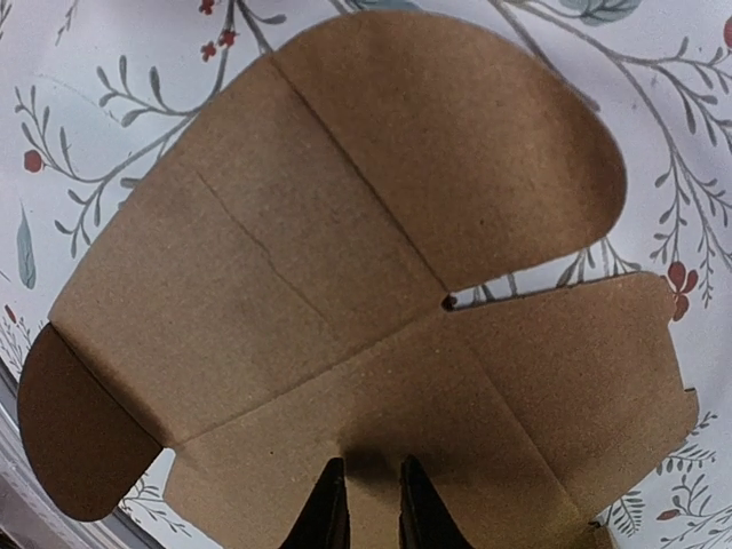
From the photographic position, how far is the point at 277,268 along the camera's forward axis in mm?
83

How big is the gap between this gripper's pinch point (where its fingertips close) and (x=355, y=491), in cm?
1.7

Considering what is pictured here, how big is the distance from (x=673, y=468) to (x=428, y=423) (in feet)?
0.291

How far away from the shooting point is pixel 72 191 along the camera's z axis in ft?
0.278

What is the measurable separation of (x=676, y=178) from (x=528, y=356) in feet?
0.168

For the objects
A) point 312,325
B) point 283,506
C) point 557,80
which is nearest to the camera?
point 557,80

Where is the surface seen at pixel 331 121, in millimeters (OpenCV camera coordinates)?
(-7, -29, 70)

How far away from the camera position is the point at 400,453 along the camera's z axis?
0.096 metres

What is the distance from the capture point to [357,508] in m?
0.107

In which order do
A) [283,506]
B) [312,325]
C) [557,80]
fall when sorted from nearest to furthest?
[557,80] < [312,325] < [283,506]

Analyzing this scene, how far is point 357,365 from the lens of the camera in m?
0.088

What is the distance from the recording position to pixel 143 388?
101 millimetres

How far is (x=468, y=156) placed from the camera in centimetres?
6.9

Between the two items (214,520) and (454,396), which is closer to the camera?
(454,396)

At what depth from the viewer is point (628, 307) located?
7.4 centimetres

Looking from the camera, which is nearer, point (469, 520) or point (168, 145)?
point (168, 145)

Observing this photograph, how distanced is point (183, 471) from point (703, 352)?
16.9cm

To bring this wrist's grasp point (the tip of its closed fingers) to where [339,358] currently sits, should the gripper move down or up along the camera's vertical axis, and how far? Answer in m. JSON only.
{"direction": "up", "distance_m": 0.033}

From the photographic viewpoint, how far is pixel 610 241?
7.0cm

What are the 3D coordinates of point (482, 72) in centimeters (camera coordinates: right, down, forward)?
(2.1, -3.6, 6.3)

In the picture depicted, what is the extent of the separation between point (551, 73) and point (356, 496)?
119 millimetres

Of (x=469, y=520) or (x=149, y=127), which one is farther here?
(x=469, y=520)

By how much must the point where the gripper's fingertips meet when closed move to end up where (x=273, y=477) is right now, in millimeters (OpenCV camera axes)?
(-30, 11, 15)

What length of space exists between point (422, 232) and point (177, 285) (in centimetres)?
6.0

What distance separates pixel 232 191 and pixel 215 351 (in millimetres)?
41

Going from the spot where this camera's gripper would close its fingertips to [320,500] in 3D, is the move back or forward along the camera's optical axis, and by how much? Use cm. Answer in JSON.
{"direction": "back", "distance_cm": 2.2}

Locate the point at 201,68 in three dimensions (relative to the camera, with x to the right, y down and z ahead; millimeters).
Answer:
(-35, -43, 69)
